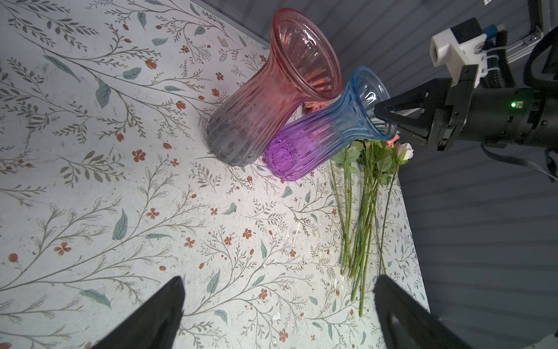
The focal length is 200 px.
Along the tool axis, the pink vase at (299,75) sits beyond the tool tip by 14.0 cm.
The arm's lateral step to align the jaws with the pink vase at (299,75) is 2.1 cm to the right.
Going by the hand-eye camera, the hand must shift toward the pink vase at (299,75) up.
